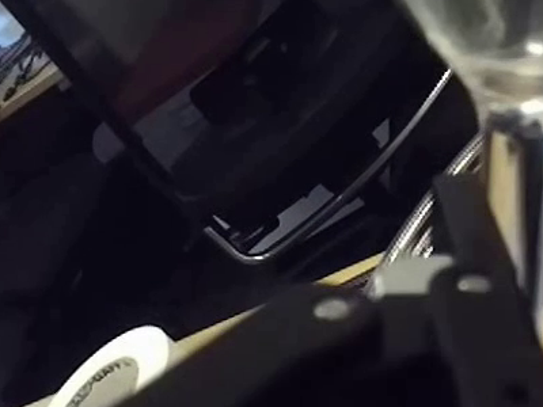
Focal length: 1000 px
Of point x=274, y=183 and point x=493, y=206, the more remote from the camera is point x=274, y=183.
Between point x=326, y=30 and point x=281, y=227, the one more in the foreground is point x=326, y=30.
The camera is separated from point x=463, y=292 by 0.13 meters.
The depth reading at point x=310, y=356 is 0.11 meters.
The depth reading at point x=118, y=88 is 1.72 meters.
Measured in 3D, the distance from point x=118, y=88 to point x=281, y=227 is 0.84 meters.
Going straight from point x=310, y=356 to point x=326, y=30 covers 1.70 meters.
